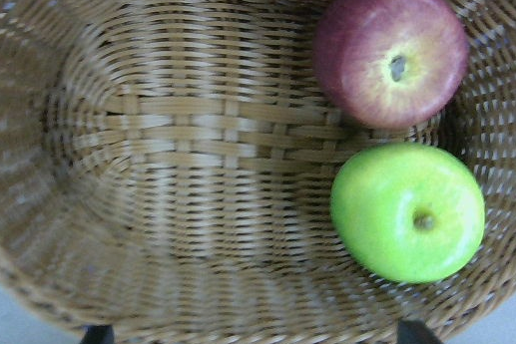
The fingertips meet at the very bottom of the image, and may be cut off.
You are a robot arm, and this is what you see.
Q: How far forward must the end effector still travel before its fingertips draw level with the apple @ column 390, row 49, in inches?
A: ~3.0in
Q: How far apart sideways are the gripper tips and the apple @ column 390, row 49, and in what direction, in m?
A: Right by 0.071m
